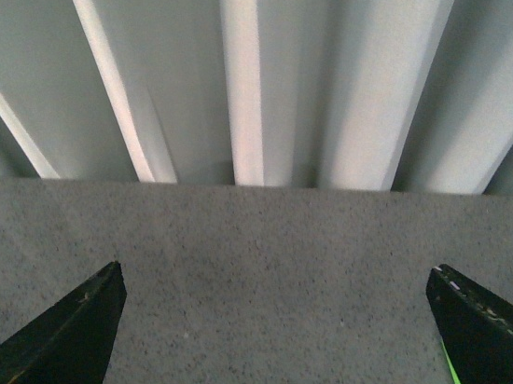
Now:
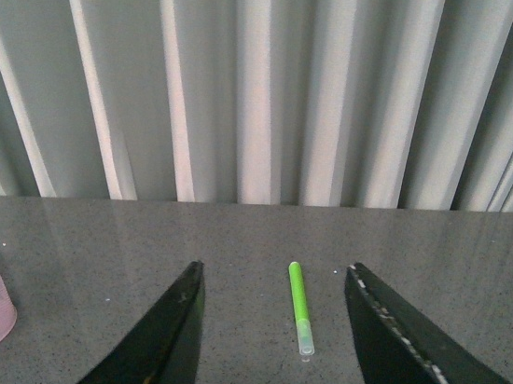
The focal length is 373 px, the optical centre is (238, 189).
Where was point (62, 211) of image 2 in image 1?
[71, 208]
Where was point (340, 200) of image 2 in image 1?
[485, 185]
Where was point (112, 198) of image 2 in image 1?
[142, 180]
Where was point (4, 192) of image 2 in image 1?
out of view
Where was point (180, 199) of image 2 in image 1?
[241, 183]
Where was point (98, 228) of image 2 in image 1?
[127, 246]
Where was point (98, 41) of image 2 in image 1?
out of view
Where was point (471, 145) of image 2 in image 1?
out of view
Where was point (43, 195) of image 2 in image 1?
[42, 176]
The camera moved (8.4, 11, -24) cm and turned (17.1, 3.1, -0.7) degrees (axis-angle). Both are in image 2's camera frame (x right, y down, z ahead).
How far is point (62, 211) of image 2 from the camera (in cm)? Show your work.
In image 1: (71, 208)
Lens distortion: small
Corrected for the turn = (71, 208) rotated by (-17.1, -3.1, 0.7) degrees = (34, 325)
Disparity in y = 325 - 211 = 114 px
Pixels from centre = 325 - 189 = 136 px
Depth = (focal length · move down - pixels from centre · move ahead) / disparity = (373 · 11 - 136 · (-24)) / 114 = (4103 - (-3264)) / 114 = 7367 / 114 = 64.6 cm
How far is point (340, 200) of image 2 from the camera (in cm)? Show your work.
In image 1: (485, 185)
Lens distortion: small
Corrected for the turn = (485, 185) rotated by (-17.1, -3.1, 0.7) degrees = (466, 301)
Disparity in x = 466 - 340 = 126 px
Pixels from centre = 466 - 238 = 228 px
Depth = (focal length · move right - pixels from centre · move ahead) / disparity = (373 · 8.4 - 228 · (-24)) / 126 = (3133.2 - (-5472)) / 126 = 8605.2 / 126 = 68.3 cm
